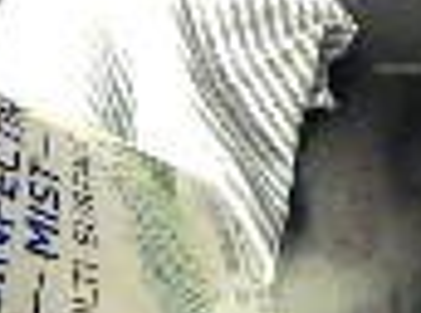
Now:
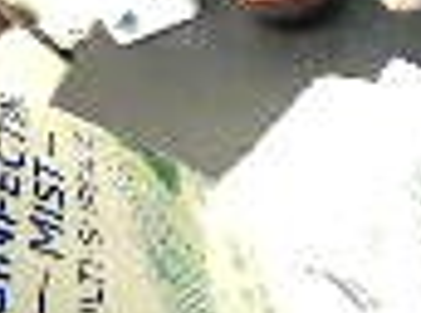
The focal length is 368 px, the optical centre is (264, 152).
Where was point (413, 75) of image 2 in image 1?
out of view
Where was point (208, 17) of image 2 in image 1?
out of view
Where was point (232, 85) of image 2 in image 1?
out of view
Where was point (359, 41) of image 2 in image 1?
out of view
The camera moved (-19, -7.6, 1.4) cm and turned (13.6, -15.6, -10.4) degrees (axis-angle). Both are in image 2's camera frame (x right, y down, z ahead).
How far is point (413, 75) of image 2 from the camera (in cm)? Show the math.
Same point in image 1: out of view, so can't triangulate
Estimated depth ≈ 39.5 cm
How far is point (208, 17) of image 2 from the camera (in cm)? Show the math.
Same point in image 1: out of view, so can't triangulate
Estimated depth ≈ 59.5 cm
